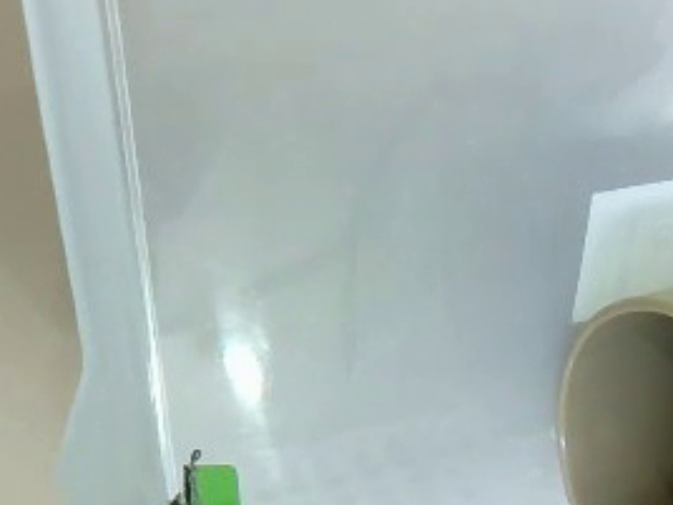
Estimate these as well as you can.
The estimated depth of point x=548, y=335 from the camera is 0.242 m.
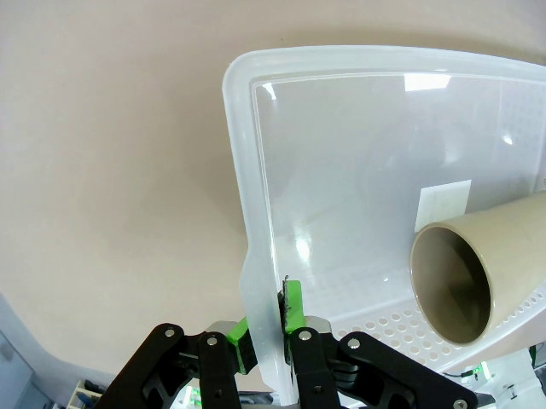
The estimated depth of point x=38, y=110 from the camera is 0.206 m.
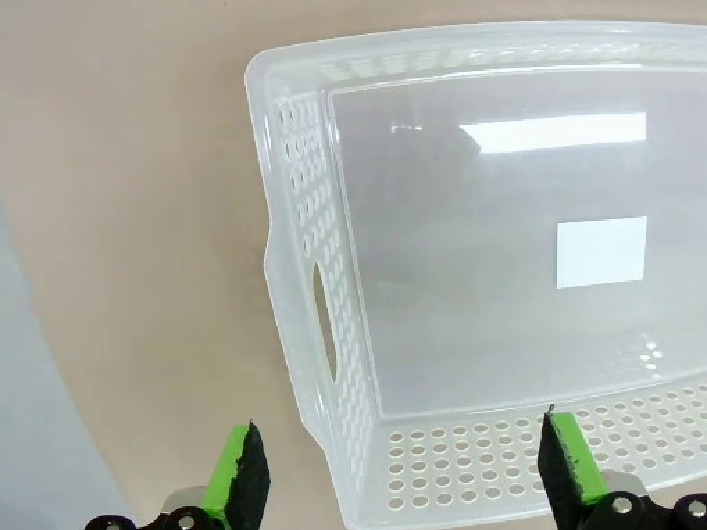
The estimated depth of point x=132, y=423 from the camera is 0.302 m.
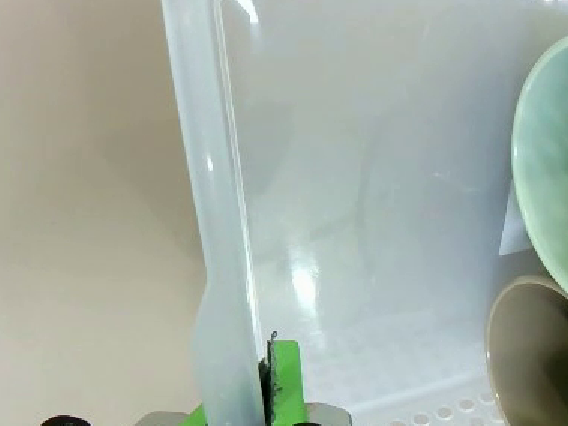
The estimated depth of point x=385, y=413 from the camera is 0.248 m.
